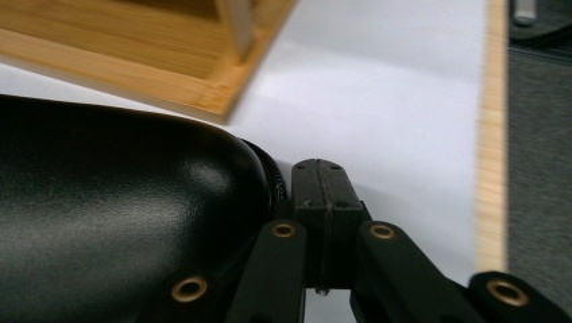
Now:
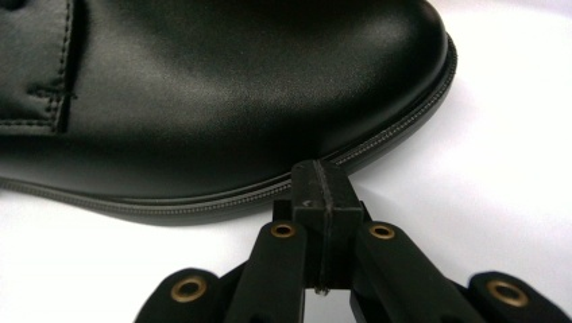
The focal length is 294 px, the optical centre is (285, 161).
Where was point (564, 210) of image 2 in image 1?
hidden
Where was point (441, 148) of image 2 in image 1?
hidden
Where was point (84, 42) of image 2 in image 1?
out of view
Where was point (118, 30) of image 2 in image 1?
out of view
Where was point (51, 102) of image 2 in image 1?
out of view
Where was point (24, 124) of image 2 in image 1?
out of view
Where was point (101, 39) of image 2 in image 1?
out of view
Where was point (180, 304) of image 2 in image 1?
on the gripper
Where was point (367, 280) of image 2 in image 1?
on the gripper
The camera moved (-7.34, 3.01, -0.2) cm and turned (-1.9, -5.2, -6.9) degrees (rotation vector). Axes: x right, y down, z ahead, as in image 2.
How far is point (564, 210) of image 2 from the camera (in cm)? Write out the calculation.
Same point in image 1: hidden, so can't triangulate
Depth ≈ 13.8 cm
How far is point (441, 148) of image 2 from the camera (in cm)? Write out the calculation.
Same point in image 1: hidden, so can't triangulate
Depth ≈ 16.1 cm
